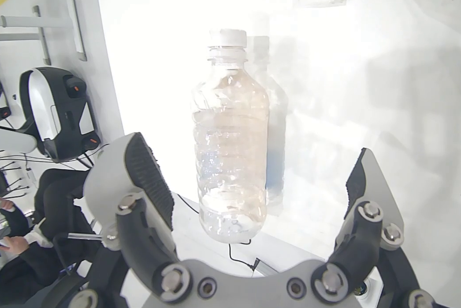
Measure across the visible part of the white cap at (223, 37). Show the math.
True size ≈ 2.5 cm
Endpoints: (211, 37), (246, 38)
Apparent size = √((246 - 211)² + (38 - 37)²) = 35 px
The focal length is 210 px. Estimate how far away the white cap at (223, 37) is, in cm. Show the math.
Distance = focal length × true size / apparent size = 210 × 2.5 / 35 = 15.0 cm
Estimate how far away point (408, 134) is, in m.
0.146
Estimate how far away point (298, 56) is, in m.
0.166
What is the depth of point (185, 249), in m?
1.586
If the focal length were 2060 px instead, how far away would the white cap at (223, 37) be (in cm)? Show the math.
Distance = focal length × true size / apparent size = 2060 × 2.5 / 35 = 147.1 cm
